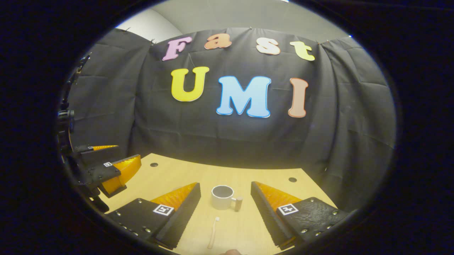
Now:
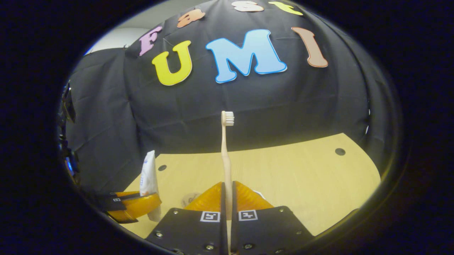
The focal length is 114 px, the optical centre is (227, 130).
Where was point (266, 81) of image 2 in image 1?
[252, 121]
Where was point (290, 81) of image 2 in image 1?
[269, 125]
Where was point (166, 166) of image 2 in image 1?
[158, 165]
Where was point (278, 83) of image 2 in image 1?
[260, 124]
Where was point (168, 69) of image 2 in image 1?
[182, 86]
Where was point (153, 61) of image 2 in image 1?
[172, 73]
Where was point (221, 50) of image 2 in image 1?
[228, 87]
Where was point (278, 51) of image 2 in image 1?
[269, 100]
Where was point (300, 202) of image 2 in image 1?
[255, 204]
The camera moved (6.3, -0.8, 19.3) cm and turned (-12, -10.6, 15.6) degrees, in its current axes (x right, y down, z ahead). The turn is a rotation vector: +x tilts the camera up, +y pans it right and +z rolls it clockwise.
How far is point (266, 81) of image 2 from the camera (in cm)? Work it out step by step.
Match in image 1: (252, 121)
Lens distortion: too large to triangulate
Estimated depth ≈ 47.0 cm
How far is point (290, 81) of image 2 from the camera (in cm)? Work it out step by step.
Match in image 1: (269, 125)
Lens distortion: too large to triangulate
Estimated depth ≈ 43.4 cm
